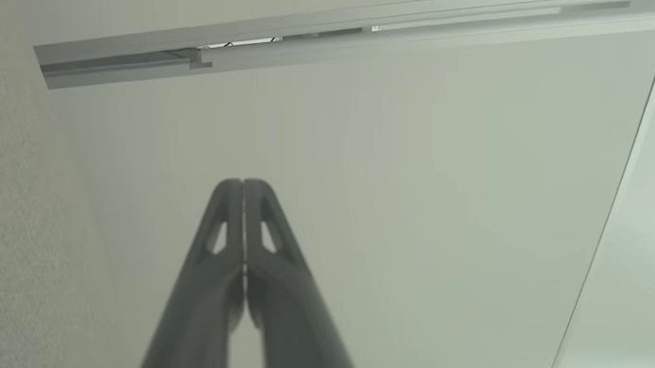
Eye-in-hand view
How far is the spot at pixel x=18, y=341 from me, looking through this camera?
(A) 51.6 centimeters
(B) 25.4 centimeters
B

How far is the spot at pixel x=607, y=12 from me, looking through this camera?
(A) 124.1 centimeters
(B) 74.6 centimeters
B

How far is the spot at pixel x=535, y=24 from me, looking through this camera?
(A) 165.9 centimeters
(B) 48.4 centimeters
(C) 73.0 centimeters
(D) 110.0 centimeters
C

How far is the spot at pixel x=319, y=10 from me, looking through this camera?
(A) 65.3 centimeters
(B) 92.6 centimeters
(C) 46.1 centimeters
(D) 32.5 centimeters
A

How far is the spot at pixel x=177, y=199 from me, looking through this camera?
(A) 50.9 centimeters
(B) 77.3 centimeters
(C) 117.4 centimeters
B

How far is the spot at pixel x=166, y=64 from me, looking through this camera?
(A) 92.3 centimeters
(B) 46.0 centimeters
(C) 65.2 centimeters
C

